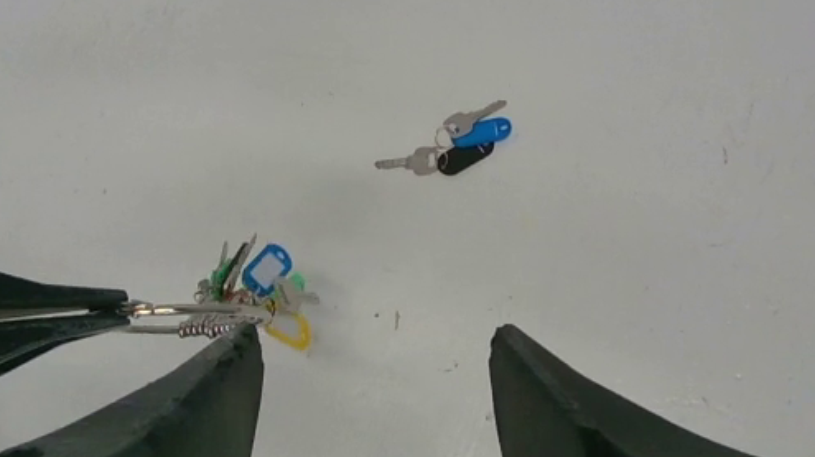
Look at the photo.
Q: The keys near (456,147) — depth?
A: 0.514 m
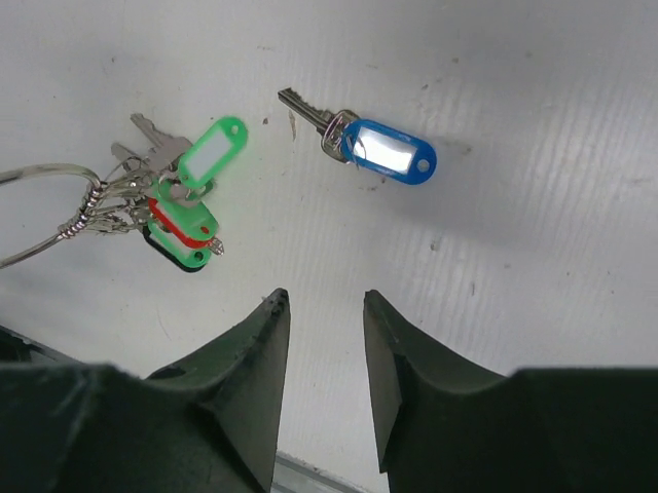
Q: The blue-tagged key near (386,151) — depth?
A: 0.198 m
